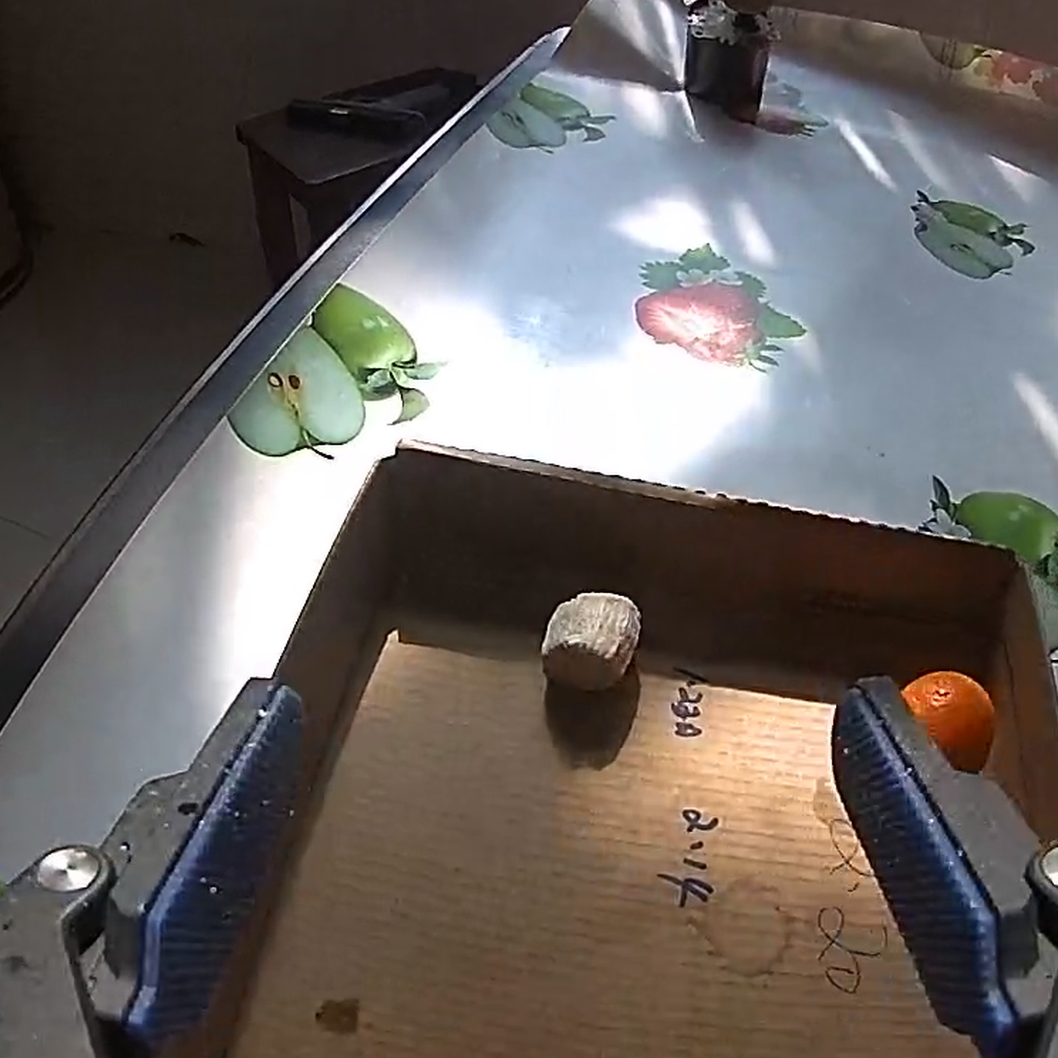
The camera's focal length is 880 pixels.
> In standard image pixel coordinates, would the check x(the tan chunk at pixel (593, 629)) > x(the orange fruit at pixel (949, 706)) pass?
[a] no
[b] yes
a
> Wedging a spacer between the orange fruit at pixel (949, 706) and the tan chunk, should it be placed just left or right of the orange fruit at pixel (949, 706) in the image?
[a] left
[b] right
a
